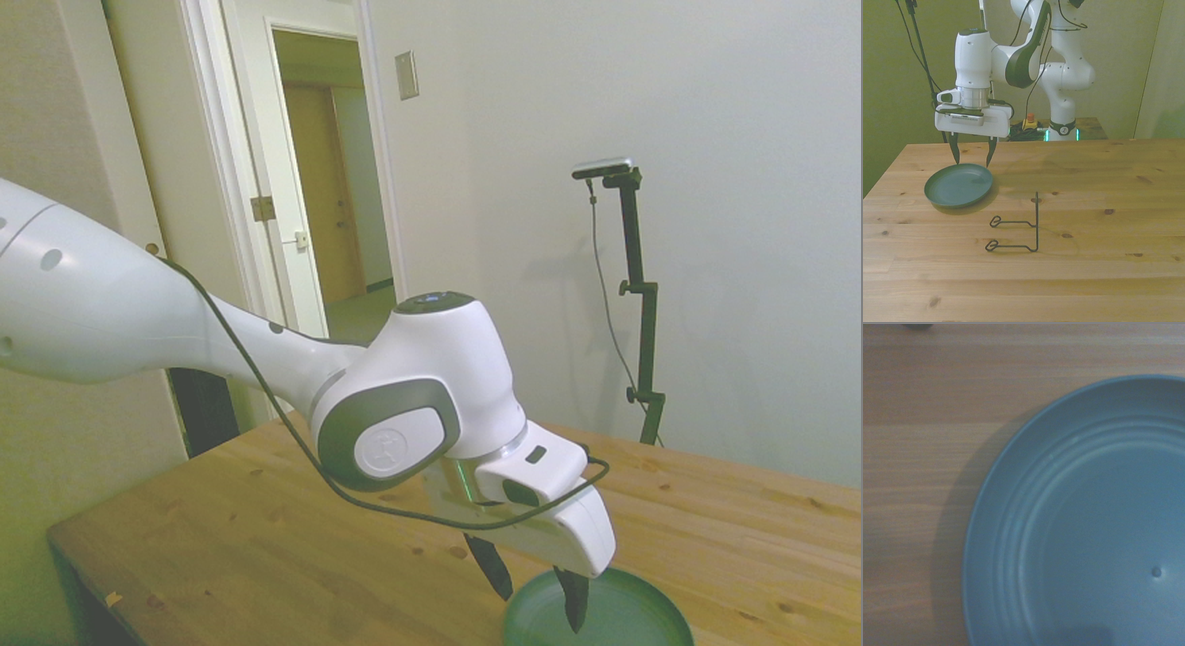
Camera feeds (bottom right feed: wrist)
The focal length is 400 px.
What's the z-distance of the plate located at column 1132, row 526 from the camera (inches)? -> About 8.5 inches
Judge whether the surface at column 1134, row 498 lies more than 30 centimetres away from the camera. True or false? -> False
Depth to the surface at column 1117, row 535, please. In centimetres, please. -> About 21.4 centimetres
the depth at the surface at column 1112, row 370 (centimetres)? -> About 24.3 centimetres
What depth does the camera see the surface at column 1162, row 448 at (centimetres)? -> About 22.6 centimetres
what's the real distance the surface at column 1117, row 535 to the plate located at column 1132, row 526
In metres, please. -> About 0.010 metres
